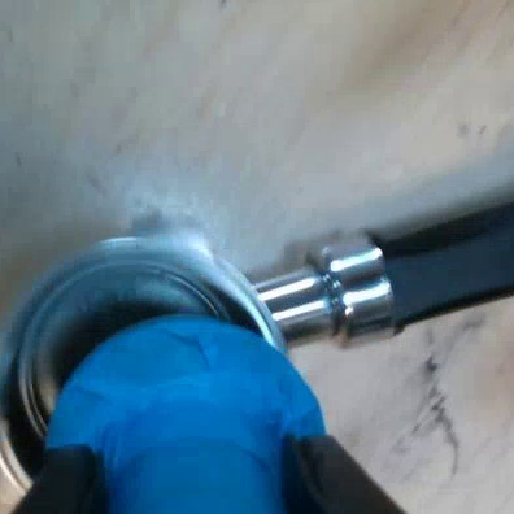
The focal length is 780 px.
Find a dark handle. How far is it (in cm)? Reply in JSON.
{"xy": [513, 247], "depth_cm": 17.7}
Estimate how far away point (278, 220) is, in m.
0.194
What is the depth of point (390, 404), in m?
0.203
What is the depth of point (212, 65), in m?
0.189
